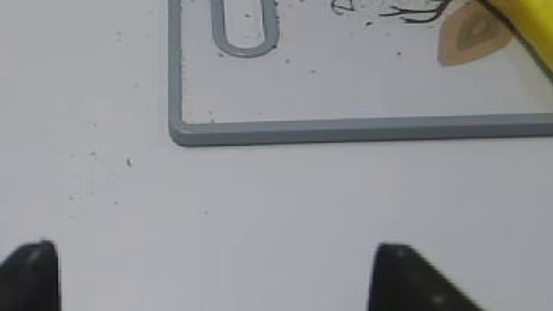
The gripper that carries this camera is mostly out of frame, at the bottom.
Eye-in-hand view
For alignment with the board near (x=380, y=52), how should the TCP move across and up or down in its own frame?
Right 10.3 centimetres; down 6.3 centimetres.
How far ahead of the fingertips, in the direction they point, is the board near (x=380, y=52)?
33.6 centimetres.
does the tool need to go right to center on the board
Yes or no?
Yes.
